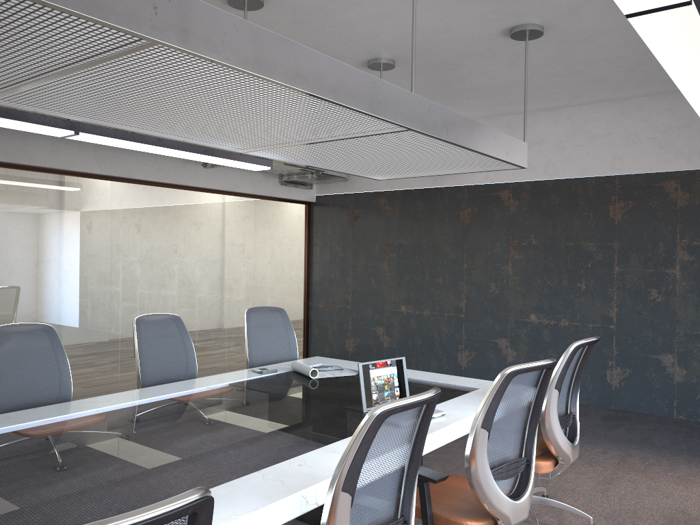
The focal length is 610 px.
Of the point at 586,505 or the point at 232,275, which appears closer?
the point at 586,505

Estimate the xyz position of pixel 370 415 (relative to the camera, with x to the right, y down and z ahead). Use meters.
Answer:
(0.06, 0.45, 1.79)

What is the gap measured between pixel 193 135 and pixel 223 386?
1.60 metres

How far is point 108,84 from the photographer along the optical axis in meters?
2.60

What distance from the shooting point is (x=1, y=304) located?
5.74m

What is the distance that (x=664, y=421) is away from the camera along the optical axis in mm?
6088

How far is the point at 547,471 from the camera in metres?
3.42

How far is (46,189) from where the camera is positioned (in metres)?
6.06

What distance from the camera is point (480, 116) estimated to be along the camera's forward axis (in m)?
7.41

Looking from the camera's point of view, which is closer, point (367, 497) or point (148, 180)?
point (367, 497)

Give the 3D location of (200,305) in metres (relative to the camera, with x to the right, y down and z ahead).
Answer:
(-1.88, 0.54, 7.62)

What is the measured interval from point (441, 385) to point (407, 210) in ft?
14.5

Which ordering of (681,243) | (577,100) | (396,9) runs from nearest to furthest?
(396,9), (681,243), (577,100)

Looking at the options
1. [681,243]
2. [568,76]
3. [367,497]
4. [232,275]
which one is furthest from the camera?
[232,275]

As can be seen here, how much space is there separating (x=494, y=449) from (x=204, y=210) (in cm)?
573

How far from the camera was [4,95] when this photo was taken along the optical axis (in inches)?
107

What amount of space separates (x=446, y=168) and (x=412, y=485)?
10.3 ft

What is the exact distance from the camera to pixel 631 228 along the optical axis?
6484 mm

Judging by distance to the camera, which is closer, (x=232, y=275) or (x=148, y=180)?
(x=148, y=180)

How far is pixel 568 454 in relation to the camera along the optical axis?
3401 mm

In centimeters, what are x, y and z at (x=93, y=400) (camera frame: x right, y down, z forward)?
(-147, 79, 348)

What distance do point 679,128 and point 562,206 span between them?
4.60 ft

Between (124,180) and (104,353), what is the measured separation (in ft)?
6.26
